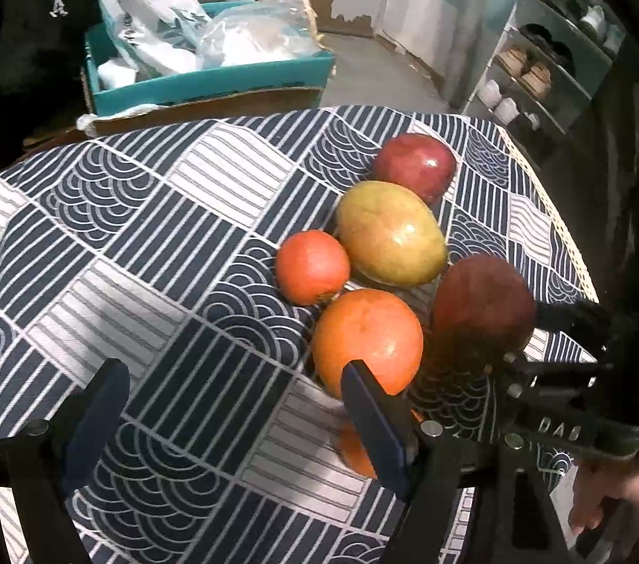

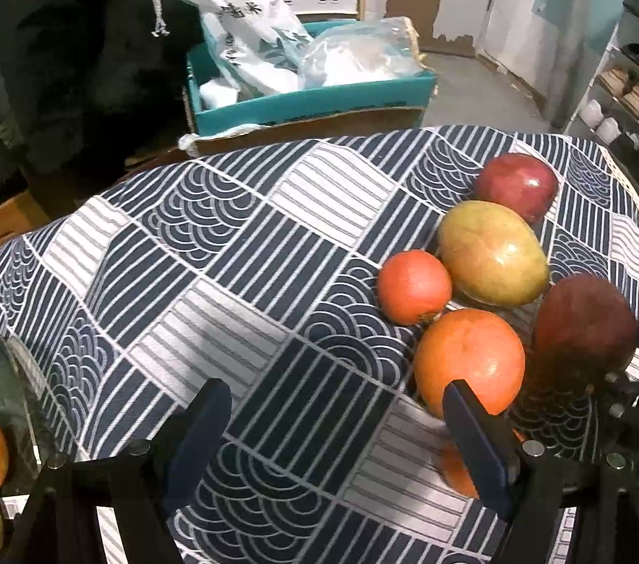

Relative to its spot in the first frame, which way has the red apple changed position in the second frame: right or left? Right.
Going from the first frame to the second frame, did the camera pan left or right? Left.
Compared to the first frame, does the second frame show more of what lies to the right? No.
